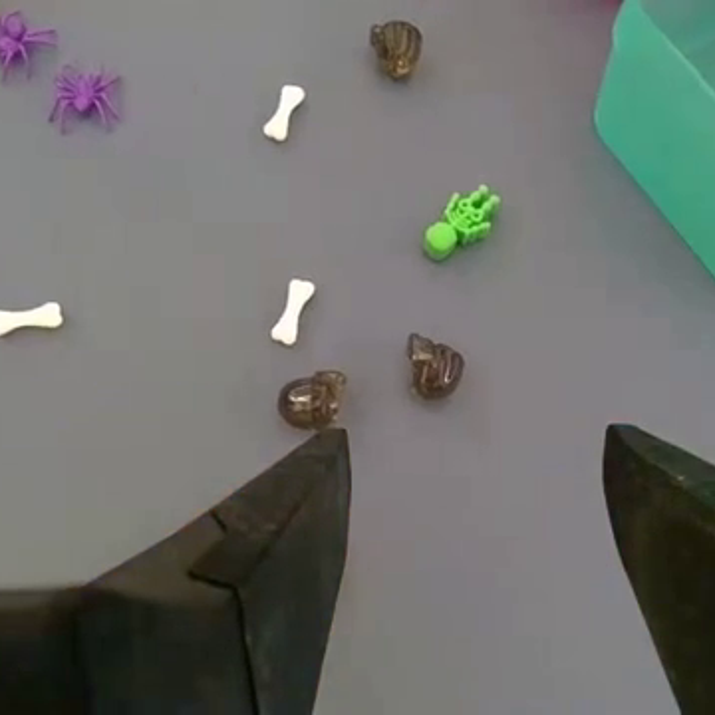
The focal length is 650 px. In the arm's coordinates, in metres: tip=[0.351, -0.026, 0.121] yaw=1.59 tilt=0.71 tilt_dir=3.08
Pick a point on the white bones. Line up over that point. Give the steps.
White bones: at (292, 310)
Where the gripper would land: (418, 530)
Error right in the picture ≈ -0.048 m
Error up in the picture ≈ 0.078 m
Picture right, in the arm's axes = (cos(yaw), sin(yaw)) = (cos(1.59), sin(1.59)) = (-0.019, 1.000)
Picture up, in the arm's axes = (-sin(yaw), cos(yaw)) = (-1.000, -0.019)
Move = error right * picture right + error up * picture up = -0.048 * (-0.019, 1.000) + 0.078 * (-1.000, -0.019) = (-0.077, -0.049) m
New position = tip + move = (0.351, -0.026) + (-0.077, -0.049) = (0.274, -0.075) m
Length of the move = sqrt((-0.077)^2 + (-0.049)^2) = 0.091 m
Lined up before the move (within 0.02 m)? 0.091 >= 0.02, so no
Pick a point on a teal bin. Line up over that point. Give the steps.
Teal bin: at (714, 179)
Where the gripper would land: (418, 530)
Error right in the picture ≈ 0.099 m
Error up in the picture ≈ 0.115 m
Picture right, in the arm's axes = (cos(yaw), sin(yaw)) = (cos(1.59), sin(1.59)) = (-0.019, 1.000)
Picture up, in the arm's axes = (-sin(yaw), cos(yaw)) = (-1.000, -0.019)
Move = error right * picture right + error up * picture up = 0.099 * (-0.019, 1.000) + 0.115 * (-1.000, -0.019) = (-0.117, 0.097) m
New position = tip + move = (0.351, -0.026) + (-0.117, 0.097) = (0.234, 0.071) m
Length of the move = sqrt((-0.117)^2 + 0.097^2) = 0.152 m
Lined up before the move (within 0.02 m)? 0.152 >= 0.02, so no
